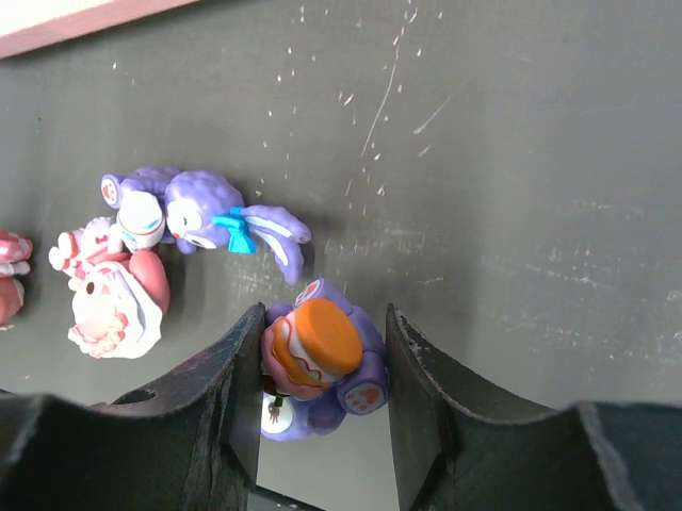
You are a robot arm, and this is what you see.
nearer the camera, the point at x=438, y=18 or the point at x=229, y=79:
the point at x=438, y=18
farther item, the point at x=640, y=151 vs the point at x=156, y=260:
the point at x=156, y=260
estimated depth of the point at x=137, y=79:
0.212 metres
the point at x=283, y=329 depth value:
0.115 metres
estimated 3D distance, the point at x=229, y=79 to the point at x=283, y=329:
0.135 metres
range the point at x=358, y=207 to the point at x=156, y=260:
0.090 metres
